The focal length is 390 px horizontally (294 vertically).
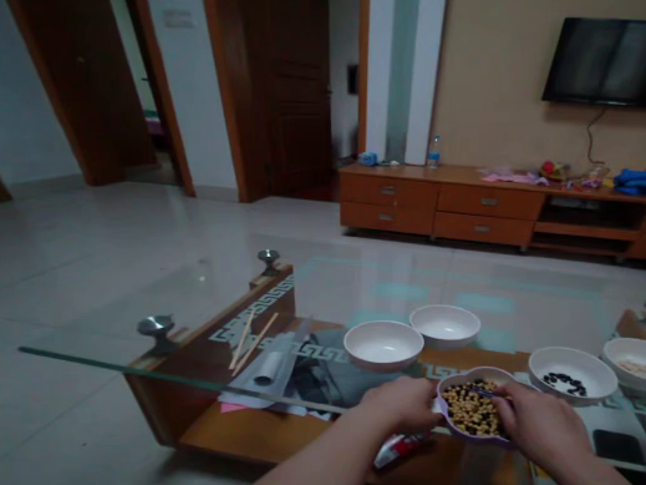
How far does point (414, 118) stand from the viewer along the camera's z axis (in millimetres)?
2018

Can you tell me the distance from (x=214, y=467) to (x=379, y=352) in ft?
1.968

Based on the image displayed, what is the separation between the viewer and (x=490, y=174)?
6.065 ft

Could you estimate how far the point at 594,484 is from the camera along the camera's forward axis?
25.8 cm

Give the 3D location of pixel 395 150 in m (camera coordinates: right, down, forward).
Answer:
(0.406, -0.655, 2.137)

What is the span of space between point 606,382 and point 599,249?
159.6 cm

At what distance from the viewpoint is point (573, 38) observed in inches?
123.55

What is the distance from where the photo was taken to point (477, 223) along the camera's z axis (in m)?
1.834

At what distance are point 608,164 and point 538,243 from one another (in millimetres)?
606

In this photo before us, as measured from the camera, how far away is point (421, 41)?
1828 mm

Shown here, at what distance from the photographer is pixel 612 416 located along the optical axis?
0.595 metres

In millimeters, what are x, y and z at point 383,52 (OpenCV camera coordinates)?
(298, -1167, 1897)

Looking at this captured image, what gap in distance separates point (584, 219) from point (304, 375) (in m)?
1.611

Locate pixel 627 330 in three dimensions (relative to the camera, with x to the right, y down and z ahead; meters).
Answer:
(0.702, 0.267, 0.752)

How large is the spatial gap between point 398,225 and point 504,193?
0.553 metres

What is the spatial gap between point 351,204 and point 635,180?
1.346 meters

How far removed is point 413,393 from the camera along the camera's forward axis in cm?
40.9

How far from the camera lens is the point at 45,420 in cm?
105.1
